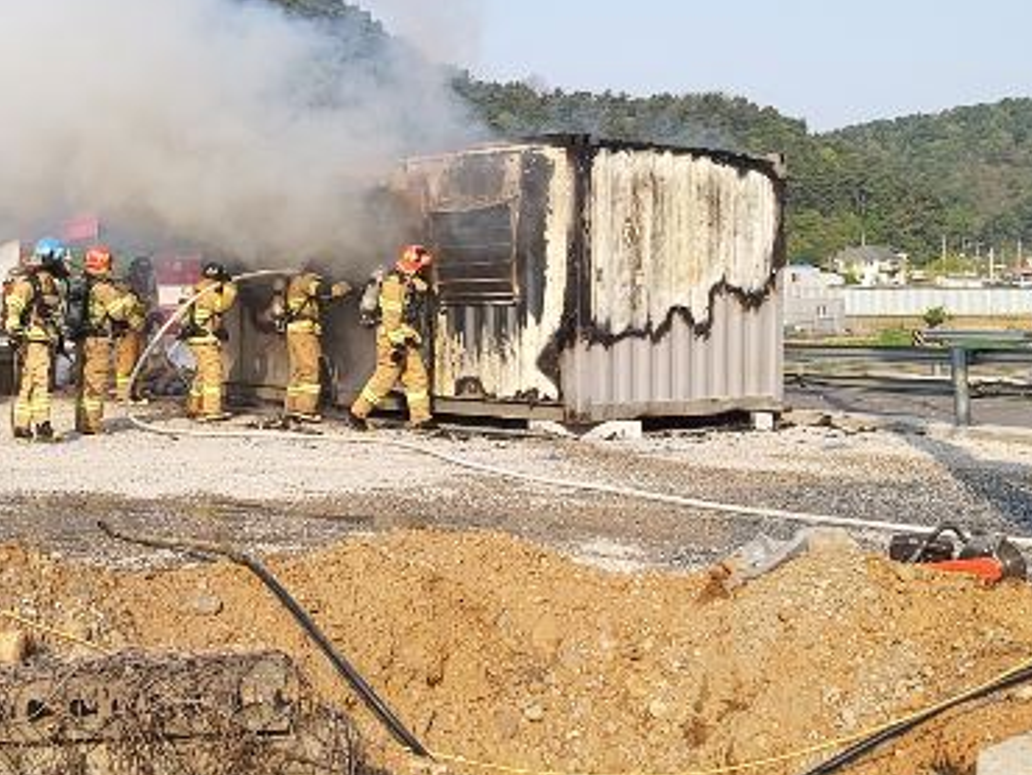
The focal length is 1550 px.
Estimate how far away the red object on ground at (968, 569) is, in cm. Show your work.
Edge pixels: (925, 563), (1000, 581)
Physical span: about 36.3 cm
Span in pixels = sqrt((1000 - 925)^2 + (581 - 563)^2) = 77 px
Depth = focal length * physical span / span in pixels = 1550 * 36.3 / 77 = 730.7 cm
